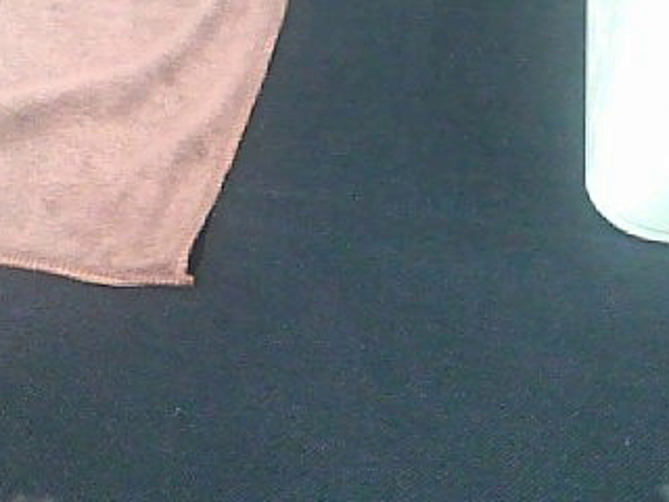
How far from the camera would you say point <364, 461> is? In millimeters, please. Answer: 380 millimeters
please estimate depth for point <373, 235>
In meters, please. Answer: 0.453 meters
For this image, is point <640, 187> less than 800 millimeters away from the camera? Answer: yes
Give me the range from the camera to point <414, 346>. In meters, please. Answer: 0.415 meters
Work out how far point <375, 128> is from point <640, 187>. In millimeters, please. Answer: 127 millimeters
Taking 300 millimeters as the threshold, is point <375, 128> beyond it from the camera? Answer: yes
